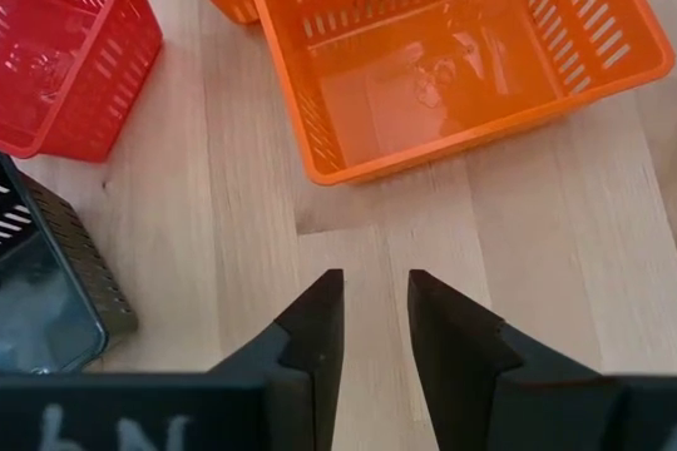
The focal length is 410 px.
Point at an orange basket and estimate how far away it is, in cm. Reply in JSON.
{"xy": [419, 77], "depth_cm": 22.2}
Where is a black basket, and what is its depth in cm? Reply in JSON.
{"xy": [36, 312], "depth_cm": 22.3}
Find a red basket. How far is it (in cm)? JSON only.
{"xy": [48, 60], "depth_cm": 24.4}
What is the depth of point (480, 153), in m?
0.213
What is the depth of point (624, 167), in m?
0.204
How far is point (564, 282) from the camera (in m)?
0.198
